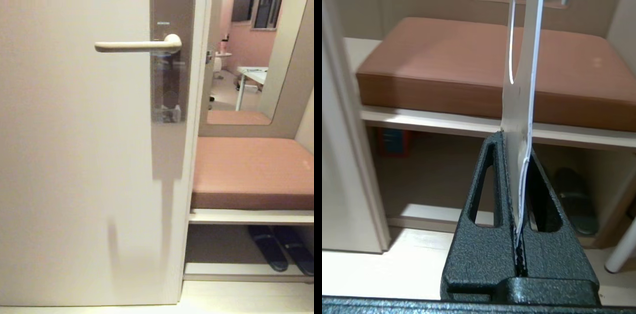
Measure the straight-line distance from the point at 428,172 to the point at 325,188. (in centimeters)
42
Tell me if the point at 349,265 is farther away than the point at 569,25.
no
how far apart the point at 560,170 and the point at 349,265
(in centimeters)
78
Is the point at 374,39 more remote from the camera than the point at 325,188?
yes
Between the point at 569,25 and the point at 374,39, how far is it? (in centimeters)
70
i need the depth for the point at 416,139
(in centimeters)
119
How far away from the viewer does the point at 560,170 sit? (in centimeters)
108
